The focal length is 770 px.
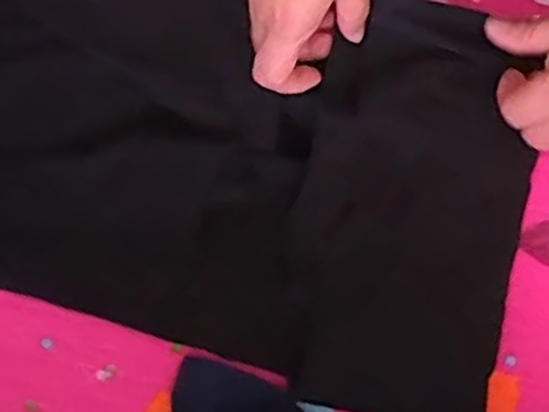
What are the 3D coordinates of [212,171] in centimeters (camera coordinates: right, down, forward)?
(-3.9, -2.2, 48.6)

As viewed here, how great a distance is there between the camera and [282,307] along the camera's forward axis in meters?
0.48

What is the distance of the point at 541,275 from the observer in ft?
1.71

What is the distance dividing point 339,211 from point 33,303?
0.20 metres

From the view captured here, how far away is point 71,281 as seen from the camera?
0.49 meters

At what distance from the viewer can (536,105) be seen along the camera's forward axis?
434 mm

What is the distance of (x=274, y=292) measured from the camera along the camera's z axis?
48.3 centimetres

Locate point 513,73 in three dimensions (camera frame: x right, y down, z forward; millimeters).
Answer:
(148, -83, 478)

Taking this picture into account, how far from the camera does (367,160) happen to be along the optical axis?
48.4 cm

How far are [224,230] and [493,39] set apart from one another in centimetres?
20.0

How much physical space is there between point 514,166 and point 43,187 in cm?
30.0

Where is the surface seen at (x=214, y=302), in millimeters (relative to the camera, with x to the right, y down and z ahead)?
(-37, 58, 485)

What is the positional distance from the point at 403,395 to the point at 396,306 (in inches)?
2.03

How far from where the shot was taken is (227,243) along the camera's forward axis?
486mm

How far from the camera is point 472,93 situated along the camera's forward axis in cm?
48.3

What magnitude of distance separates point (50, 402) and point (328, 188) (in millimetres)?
218

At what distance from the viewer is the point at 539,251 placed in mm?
523

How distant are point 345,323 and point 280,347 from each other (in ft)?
0.14
